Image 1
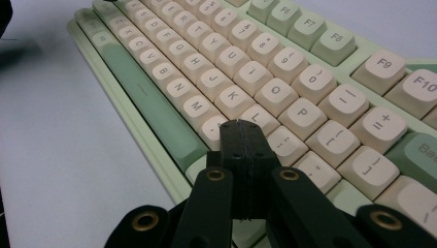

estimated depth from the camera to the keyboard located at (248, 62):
13.7 cm.
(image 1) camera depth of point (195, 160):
11.3 cm.
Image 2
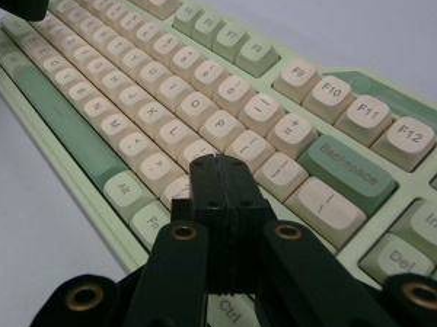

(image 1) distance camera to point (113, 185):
14.3 cm.
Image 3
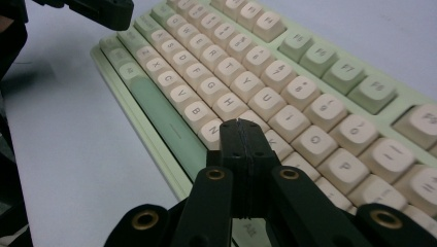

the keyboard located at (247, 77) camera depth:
14.9 cm.
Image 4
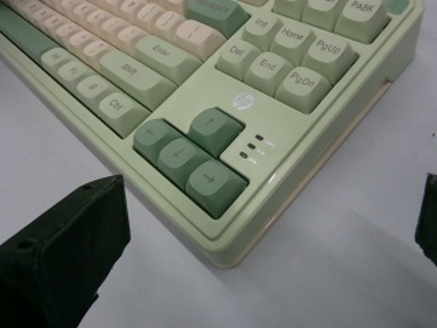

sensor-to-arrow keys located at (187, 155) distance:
12.1 cm.
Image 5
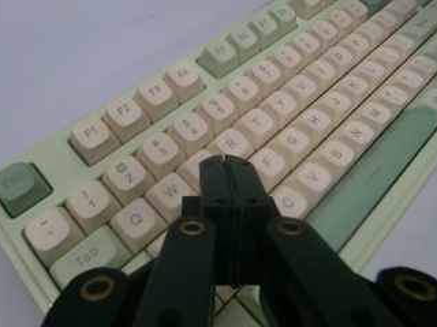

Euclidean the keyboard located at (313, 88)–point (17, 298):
18.2 cm.
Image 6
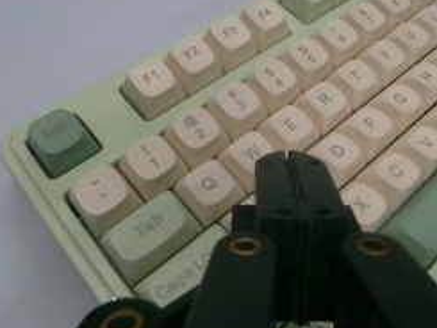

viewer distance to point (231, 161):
13.3 cm.
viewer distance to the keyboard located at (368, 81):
15.1 cm.
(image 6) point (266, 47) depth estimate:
16.4 cm.
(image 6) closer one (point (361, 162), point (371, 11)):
Point (361, 162).
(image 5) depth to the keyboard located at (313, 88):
16.9 cm.
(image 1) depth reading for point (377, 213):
5.4 cm.
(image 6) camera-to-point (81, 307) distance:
13.9 cm.
